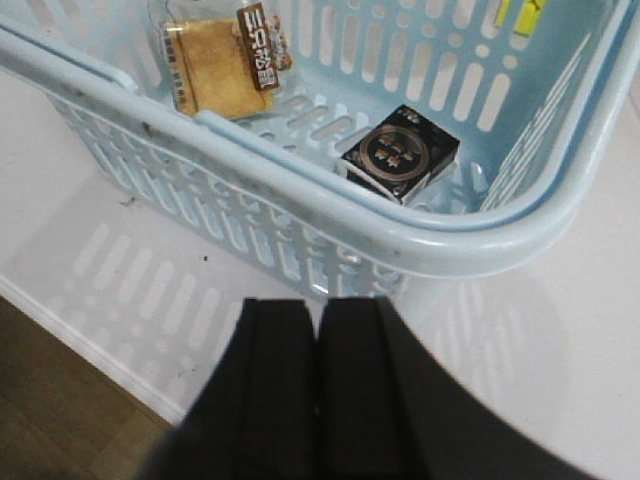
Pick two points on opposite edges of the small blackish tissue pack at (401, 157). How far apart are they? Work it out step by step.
Real size ~ 5.5 cm
Endpoints: (375, 127), (423, 183)
Size in the image = sqrt((423 - 375)**2 + (183 - 127)**2) = 74 px
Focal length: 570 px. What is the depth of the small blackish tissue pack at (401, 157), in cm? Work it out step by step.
Distance from the camera = focal length * real size / size in the image = 570 * 5.5 / 74 = 42.4 cm
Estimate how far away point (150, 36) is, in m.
0.419
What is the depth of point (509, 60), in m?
0.367
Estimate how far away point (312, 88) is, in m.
0.474
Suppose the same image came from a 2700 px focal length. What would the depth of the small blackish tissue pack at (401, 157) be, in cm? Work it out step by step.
Distance from the camera = focal length * real size / size in the image = 2700 * 5.5 / 74 = 200.7 cm
